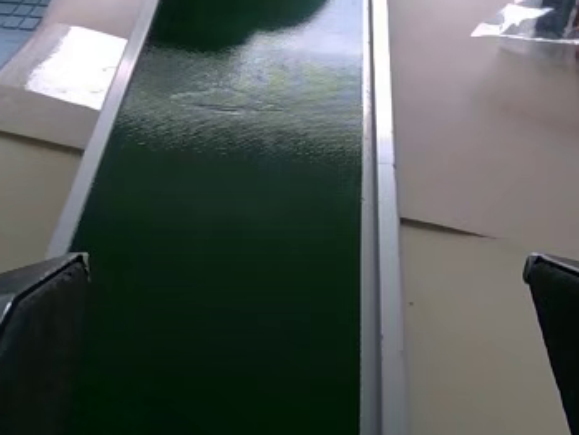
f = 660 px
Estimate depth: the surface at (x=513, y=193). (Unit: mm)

approximately 259 mm

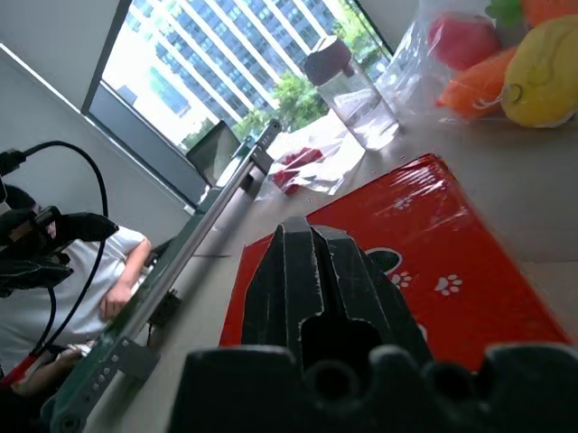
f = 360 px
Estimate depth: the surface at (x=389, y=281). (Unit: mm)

approximately 72 mm

